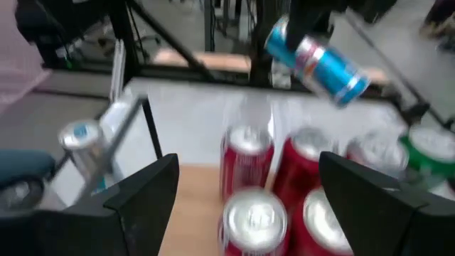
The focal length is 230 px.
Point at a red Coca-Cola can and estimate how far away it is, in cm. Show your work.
Pixel: (247, 142)
Edges: (220, 162), (270, 164)
Size in the image = √((270 - 220)² + (164 - 162)²) = 50 px
Actual size ≈ 6.0 cm
Distance = focal length × actual size / size in the image = 230 × 6.0 / 50 = 27.6 cm
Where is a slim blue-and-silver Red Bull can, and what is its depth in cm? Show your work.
Pixel: (318, 64)
Edges: (270, 32), (359, 94)
Size in the image = √((359 - 270)² + (94 - 32)²) = 108 px
Actual size ≈ 13.7 cm
Distance = focal length × actual size / size in the image = 230 × 13.7 / 108 = 29.2 cm
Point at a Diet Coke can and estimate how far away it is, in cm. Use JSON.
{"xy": [377, 150], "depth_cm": 25.9}
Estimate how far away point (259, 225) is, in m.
0.190
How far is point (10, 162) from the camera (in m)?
0.628
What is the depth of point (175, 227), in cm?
30.5
